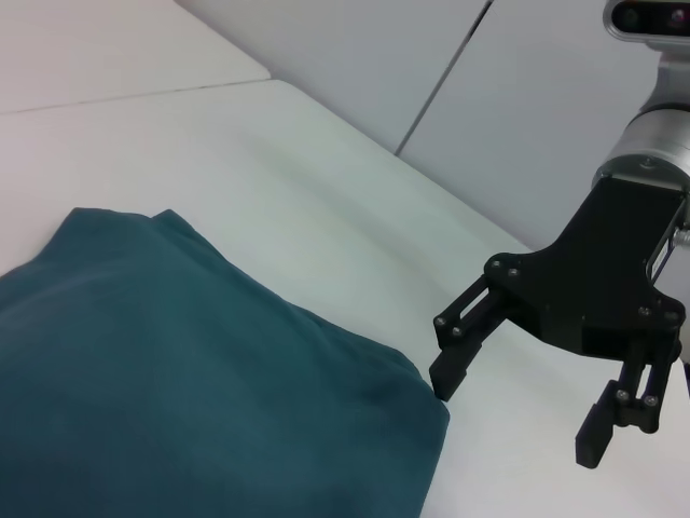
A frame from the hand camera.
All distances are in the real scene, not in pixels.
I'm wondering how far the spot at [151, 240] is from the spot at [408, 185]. 38.9 cm.
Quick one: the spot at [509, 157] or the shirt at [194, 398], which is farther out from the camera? The spot at [509, 157].
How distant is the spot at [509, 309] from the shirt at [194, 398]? 16.5 cm.
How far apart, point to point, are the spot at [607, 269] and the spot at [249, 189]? 32.3 cm.
